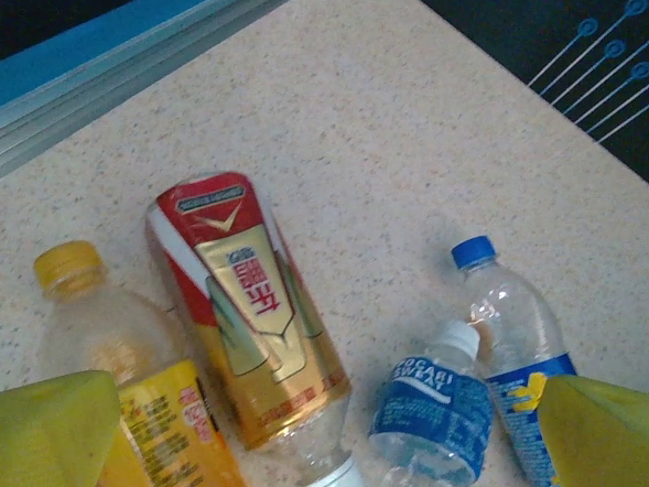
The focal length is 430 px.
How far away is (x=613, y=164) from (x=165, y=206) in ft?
1.716

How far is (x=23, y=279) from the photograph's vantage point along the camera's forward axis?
0.238 metres

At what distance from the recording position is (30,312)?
23.3 centimetres

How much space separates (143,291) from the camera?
25.9 centimetres

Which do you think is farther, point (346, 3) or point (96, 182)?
point (346, 3)

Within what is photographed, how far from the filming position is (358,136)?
380 millimetres

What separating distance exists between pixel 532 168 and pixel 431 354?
0.282 metres

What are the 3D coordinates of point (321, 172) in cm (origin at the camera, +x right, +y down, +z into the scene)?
(-0.3, -5.7, 34.7)

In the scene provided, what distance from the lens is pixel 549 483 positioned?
0.862ft

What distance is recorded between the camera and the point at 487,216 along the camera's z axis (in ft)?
1.294

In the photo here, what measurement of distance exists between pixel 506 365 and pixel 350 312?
10.8 cm

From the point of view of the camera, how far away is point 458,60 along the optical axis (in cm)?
48.9

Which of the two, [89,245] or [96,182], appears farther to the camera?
[96,182]

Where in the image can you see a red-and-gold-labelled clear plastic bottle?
(251, 326)

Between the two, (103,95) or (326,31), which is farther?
(326,31)

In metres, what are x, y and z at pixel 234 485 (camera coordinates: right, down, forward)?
(-0.040, 0.106, 0.188)

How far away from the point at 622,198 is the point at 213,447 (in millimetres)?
509

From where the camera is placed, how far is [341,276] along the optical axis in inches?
12.32
